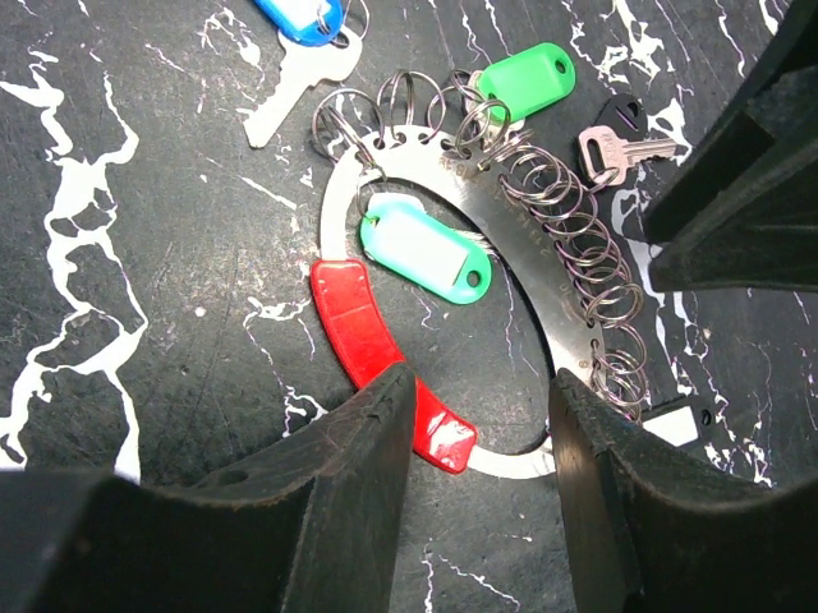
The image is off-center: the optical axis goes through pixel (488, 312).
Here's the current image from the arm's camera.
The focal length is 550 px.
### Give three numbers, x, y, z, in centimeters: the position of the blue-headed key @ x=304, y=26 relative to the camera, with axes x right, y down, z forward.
(-5.8, -9.1, 17.4)

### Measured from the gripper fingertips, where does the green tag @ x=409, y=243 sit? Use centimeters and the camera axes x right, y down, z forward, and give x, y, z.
(-2.4, -4.0, 3.4)

